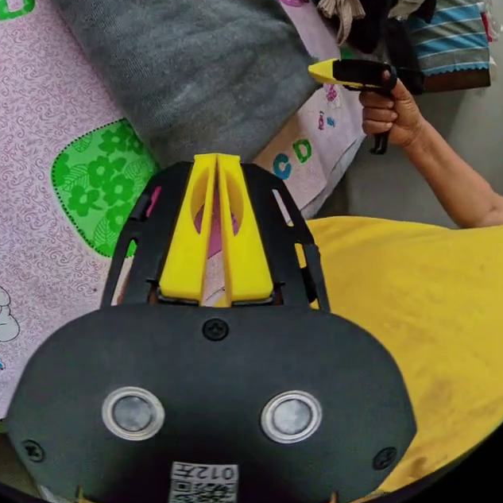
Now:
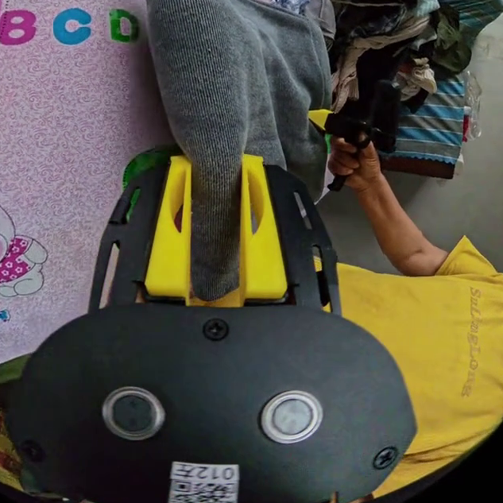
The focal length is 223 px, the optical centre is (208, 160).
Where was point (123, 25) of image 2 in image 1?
[11, 1]
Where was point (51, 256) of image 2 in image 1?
[13, 296]
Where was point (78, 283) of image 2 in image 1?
[55, 322]
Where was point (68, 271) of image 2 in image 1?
[39, 310]
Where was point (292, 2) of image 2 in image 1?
out of view
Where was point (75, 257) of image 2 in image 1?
[37, 293]
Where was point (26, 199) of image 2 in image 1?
out of view
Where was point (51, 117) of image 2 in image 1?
out of view
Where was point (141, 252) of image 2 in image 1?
on the gripper
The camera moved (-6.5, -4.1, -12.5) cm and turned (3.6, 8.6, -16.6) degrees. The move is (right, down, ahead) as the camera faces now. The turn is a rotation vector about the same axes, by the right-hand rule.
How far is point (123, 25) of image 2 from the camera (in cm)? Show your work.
In image 1: (11, 1)
Lens distortion: too large to triangulate
Depth by eye: about 25.5 cm
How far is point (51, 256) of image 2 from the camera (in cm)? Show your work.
In image 1: (13, 296)
Lens distortion: too large to triangulate
Depth by eye: about 24.2 cm
